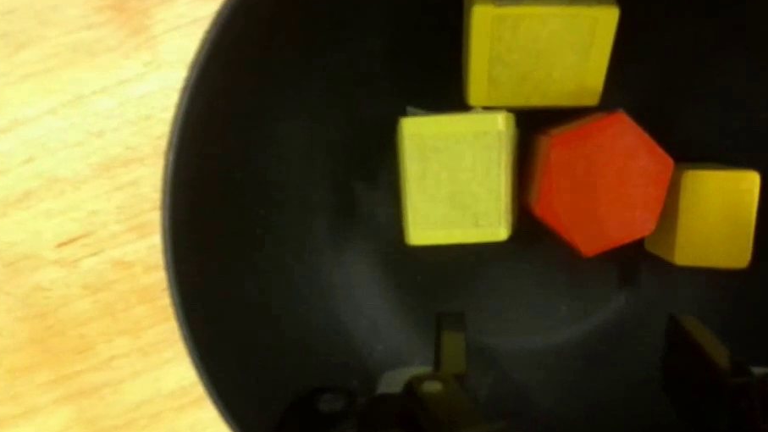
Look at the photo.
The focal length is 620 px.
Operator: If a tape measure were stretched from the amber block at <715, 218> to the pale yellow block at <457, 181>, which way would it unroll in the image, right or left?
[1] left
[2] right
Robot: [1]
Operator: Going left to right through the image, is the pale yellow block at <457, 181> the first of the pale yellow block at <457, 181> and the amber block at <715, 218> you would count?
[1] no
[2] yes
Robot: [2]
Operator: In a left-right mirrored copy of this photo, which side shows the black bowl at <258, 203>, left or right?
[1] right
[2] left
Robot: [1]
